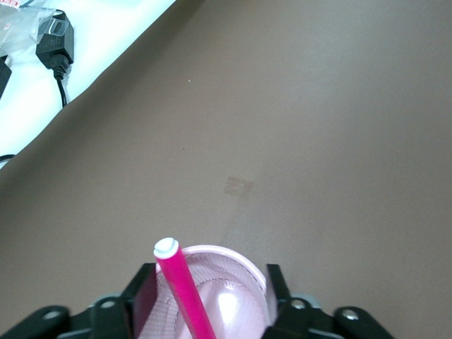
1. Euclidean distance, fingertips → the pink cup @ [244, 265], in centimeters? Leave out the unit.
2.1
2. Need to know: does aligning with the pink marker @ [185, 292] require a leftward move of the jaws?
Yes
